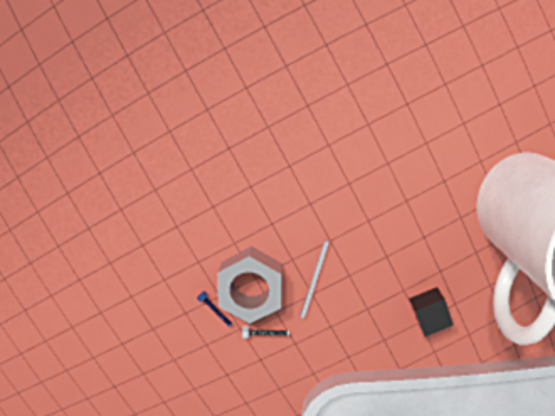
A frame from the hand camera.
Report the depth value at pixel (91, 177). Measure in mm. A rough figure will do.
340 mm.
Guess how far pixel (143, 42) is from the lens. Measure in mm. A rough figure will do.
318 mm.
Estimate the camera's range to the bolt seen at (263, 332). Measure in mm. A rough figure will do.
357 mm.
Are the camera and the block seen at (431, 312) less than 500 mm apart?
Yes.
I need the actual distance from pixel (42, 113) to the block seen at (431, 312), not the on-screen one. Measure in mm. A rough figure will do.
277 mm.
